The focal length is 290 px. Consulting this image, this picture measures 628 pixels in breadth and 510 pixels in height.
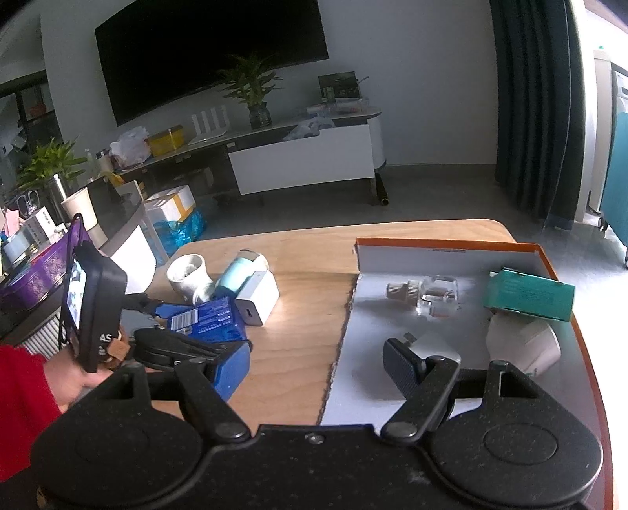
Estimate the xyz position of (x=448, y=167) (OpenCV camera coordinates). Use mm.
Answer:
(722, -591, 1416)

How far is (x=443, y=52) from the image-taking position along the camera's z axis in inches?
40.33

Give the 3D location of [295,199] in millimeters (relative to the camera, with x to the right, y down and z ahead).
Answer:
(-113, -400, 1501)

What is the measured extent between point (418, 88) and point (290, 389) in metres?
1.501

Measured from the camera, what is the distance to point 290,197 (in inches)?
60.38

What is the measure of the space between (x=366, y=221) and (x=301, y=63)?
85.9 centimetres

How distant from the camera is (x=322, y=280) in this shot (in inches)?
14.00

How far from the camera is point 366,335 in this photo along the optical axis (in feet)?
0.898

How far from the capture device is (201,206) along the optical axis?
1.445 m

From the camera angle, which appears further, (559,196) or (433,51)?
(433,51)

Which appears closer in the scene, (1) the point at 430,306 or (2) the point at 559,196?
(1) the point at 430,306

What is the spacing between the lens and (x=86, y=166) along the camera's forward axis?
4.518ft

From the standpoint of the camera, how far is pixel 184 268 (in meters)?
0.347

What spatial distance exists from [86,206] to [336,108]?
1069 mm

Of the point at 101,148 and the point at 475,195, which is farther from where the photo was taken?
the point at 101,148

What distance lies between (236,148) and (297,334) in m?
1.159

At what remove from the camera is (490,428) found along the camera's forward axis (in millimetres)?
51
